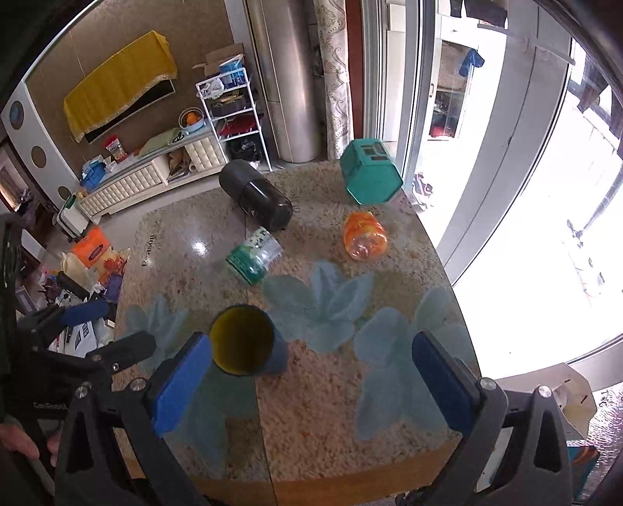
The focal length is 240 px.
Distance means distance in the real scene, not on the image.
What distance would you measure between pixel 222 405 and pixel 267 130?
1.75 meters

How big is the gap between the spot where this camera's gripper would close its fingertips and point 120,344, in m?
0.12

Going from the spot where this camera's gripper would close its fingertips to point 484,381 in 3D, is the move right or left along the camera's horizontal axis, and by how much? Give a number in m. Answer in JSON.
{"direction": "right", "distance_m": 0.064}

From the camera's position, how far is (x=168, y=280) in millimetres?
408

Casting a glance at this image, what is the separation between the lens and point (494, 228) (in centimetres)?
54.1

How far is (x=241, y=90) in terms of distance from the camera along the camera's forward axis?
1.22m

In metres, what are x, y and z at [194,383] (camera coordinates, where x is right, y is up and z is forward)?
(-0.055, -0.054, 0.090)

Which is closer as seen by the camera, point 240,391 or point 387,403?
point 387,403

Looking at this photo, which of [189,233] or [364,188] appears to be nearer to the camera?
[364,188]

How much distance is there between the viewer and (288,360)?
1.041ft

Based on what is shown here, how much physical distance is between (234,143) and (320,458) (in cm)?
190.8

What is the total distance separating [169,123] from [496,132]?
218.8 centimetres

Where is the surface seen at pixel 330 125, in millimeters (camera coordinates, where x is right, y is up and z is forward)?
(111, 923, 1390)

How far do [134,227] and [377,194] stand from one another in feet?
6.89

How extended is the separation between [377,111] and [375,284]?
4.835ft

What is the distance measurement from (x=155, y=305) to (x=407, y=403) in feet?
1.51

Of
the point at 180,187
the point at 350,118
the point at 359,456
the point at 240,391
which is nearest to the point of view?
the point at 359,456

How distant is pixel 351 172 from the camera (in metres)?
0.39

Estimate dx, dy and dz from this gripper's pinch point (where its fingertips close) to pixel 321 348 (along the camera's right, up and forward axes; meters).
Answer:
(0.010, -0.082, 0.192)

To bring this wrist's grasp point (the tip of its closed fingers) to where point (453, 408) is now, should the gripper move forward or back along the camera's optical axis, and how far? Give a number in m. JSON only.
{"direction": "back", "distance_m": 0.062}

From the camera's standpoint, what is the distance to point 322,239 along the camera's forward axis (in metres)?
0.41

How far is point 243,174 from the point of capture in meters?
0.42

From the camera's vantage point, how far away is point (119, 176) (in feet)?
4.85

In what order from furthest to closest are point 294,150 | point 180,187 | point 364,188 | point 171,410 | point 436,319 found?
point 180,187
point 294,150
point 364,188
point 436,319
point 171,410

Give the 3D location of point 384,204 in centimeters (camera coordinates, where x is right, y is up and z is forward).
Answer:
(13.8, 11.7, 44.3)

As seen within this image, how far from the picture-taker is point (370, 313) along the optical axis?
33.9 cm

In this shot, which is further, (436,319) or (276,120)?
(276,120)
